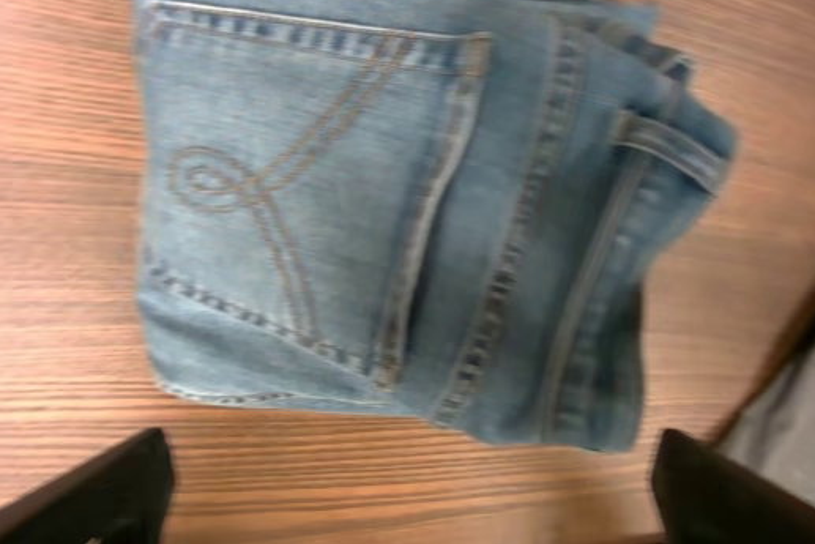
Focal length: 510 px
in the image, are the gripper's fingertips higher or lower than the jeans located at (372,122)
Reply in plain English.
The gripper's fingertips are lower in the image.
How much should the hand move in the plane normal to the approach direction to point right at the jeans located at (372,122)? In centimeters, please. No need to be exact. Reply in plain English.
Move the gripper 2 cm to the left and 4 cm up.
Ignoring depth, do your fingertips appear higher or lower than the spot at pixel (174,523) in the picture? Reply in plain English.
The fingertips are higher in the picture.
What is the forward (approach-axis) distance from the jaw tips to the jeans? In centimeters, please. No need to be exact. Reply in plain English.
Looks like 14 cm.
